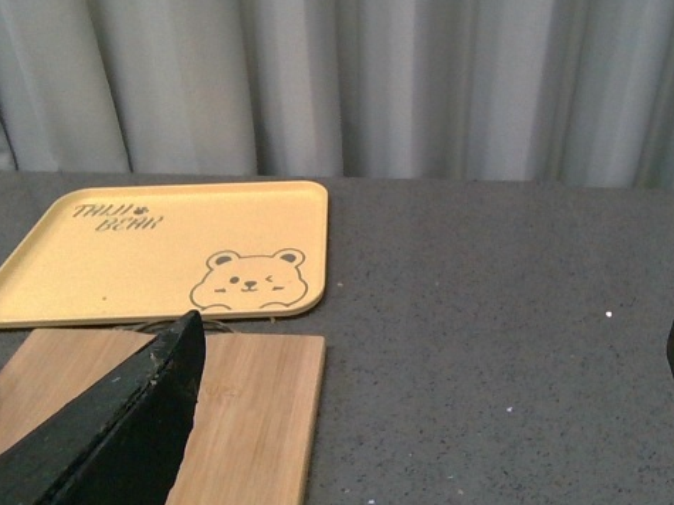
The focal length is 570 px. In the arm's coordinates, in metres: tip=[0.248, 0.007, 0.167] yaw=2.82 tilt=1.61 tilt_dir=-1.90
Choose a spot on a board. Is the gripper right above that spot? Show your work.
Board: at (223, 422)
Spot straight below the gripper: below the image
Error right in the image ≈ -0.117 m
Error up in the image ≈ 0.180 m
Image right, in the arm's axes = (cos(yaw), sin(yaw)) = (cos(2.82), sin(2.82)) = (-0.949, 0.316)
Image up, in the arm's axes = (-sin(yaw), cos(yaw)) = (-0.316, -0.949)
Move = error right · image right + error up · image up = -0.117 · (-0.949, 0.316) + 0.180 · (-0.316, -0.949) = (0.054, -0.208) m
Goal = tip + move = (0.248, 0.007) + (0.054, -0.208) = (0.302, -0.201) m
Length of the move = √(0.054² + (-0.208)²) = 0.215 m
Lined up (within 0.02 m)? 0.215 ≥ 0.02, so no
